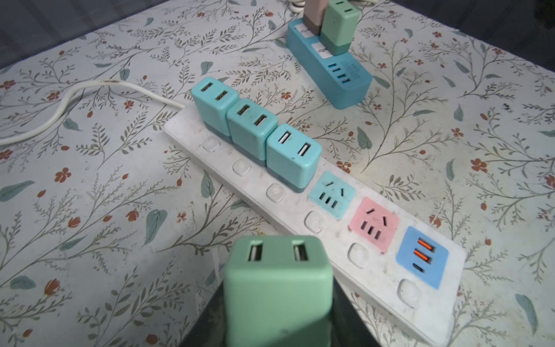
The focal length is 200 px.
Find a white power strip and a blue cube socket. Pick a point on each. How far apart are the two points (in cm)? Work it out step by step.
White power strip: pixel (417, 306), depth ≈ 14.2 cm
Blue cube socket: pixel (342, 78), depth ≈ 24.9 cm
Gap across the image ≈ 20.5 cm
Depth gap = 24.9 - 14.2 = 10.7 cm
Total distance = √(gap across the image² + depth gap²) = √(20.5² + 10.7²) = 23.1 cm
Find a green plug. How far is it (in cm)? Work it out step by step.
Location: (278, 275)
Opposite edges: (224, 291), (332, 291)
Apparent size = 332 - 224 = 108 px
Real size ≈ 3.9 cm
Distance = focal length · real size / apparent size = 200 · 3.9 / 108 = 7.2 cm
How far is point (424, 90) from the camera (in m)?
0.29
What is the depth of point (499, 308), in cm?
16.9
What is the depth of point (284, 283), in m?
0.07
